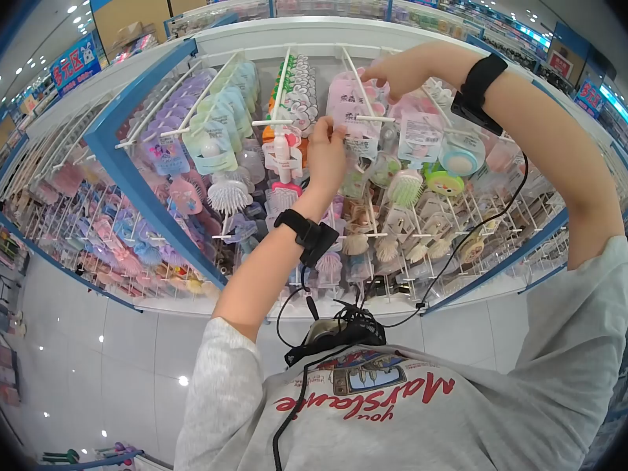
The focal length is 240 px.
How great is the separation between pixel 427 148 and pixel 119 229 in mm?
782

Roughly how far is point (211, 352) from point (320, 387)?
13.1 cm

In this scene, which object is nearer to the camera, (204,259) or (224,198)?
(224,198)

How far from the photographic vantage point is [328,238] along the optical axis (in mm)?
362

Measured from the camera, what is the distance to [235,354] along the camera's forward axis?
241mm

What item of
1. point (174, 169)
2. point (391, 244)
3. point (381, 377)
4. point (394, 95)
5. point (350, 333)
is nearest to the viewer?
point (381, 377)

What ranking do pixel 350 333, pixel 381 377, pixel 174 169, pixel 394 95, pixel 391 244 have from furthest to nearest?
pixel 391 244
pixel 350 333
pixel 174 169
pixel 394 95
pixel 381 377

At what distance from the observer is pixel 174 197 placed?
15.99 inches

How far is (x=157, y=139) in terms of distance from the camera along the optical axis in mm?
307

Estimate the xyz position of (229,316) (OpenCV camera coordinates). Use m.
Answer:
(-0.106, 0.102, 0.279)

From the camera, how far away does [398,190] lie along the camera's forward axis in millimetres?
444

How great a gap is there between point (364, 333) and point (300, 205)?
1.237ft

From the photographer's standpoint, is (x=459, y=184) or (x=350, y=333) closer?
(x=459, y=184)

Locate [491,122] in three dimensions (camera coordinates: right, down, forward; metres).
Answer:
(0.192, -0.119, 0.185)

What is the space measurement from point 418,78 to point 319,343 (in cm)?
52.6

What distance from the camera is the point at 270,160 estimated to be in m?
0.370

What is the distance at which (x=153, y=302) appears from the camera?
1312 millimetres

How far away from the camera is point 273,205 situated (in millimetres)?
436

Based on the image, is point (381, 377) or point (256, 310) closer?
point (381, 377)

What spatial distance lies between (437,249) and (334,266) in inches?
13.33

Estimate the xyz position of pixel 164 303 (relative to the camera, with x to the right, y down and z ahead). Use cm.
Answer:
(-97.7, 45.7, 131.6)

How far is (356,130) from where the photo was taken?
0.348 m

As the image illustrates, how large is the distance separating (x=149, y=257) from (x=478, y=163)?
3.018 ft
